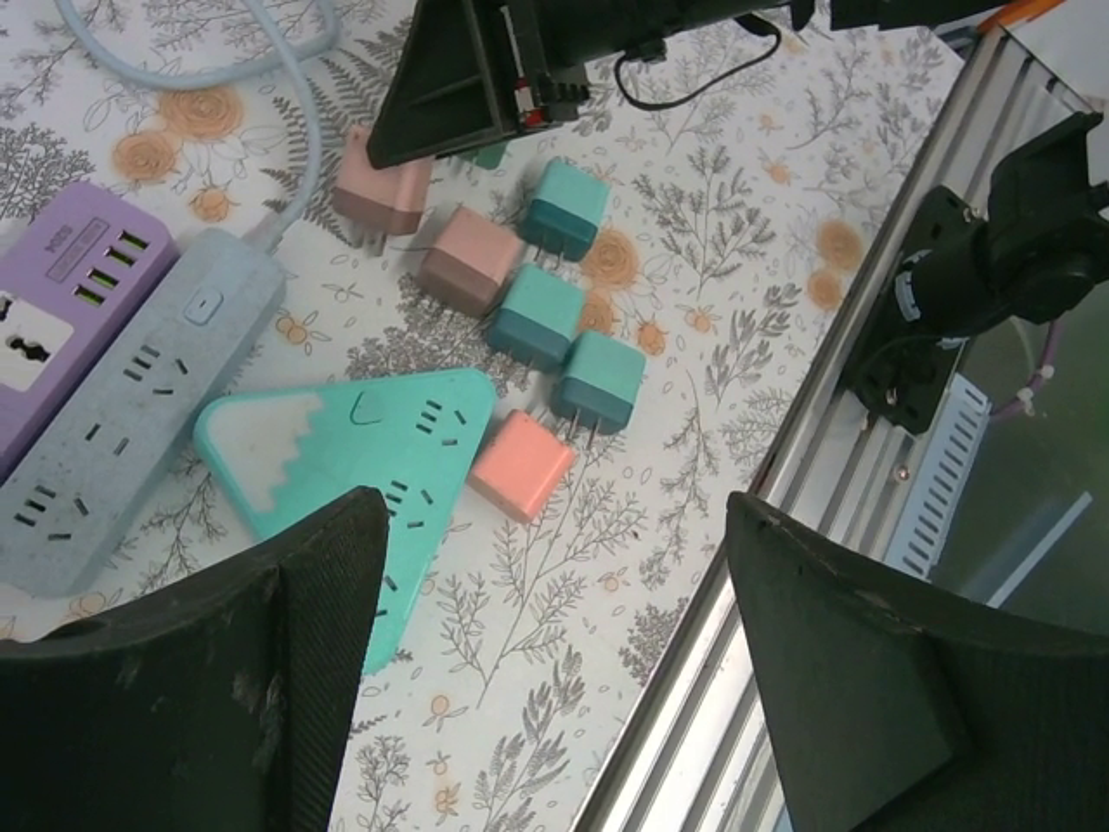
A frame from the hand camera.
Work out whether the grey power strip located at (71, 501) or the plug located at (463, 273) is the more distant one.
The plug
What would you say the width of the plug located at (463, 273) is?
41 millimeters
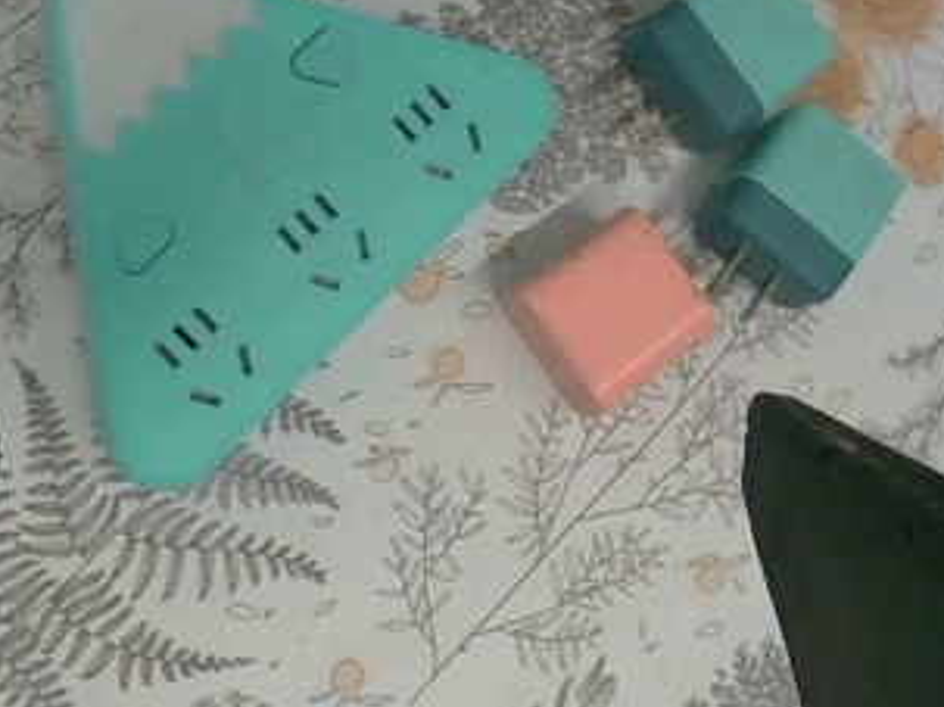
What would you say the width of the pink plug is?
47 millimeters
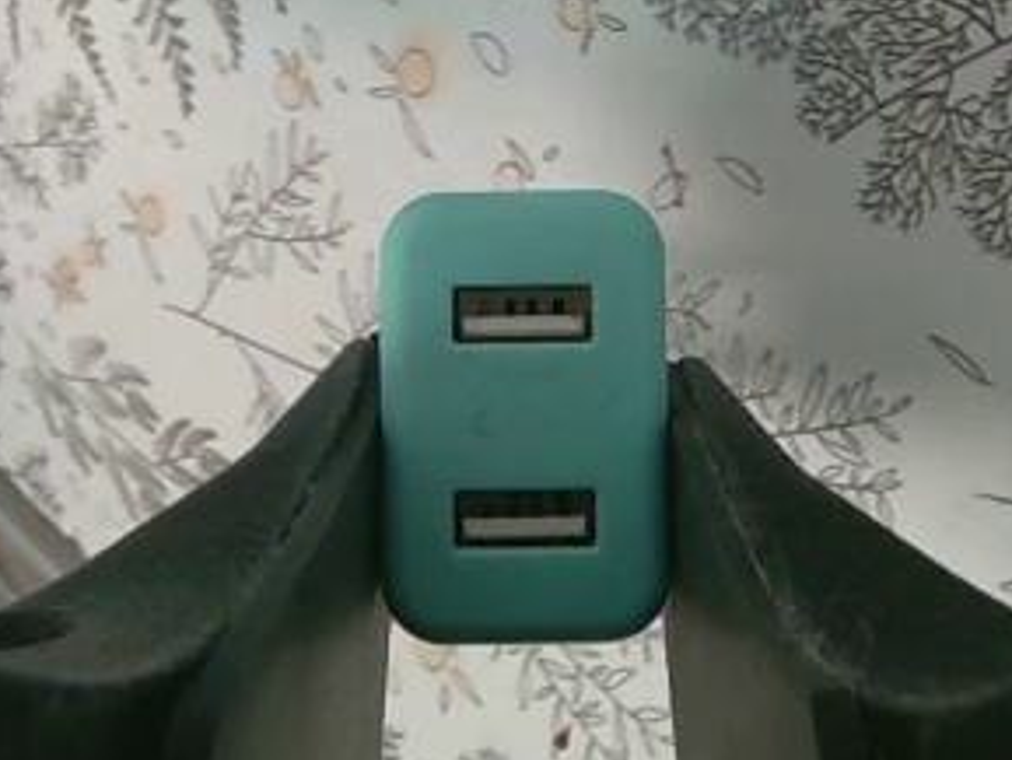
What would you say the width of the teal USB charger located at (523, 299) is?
25 millimeters
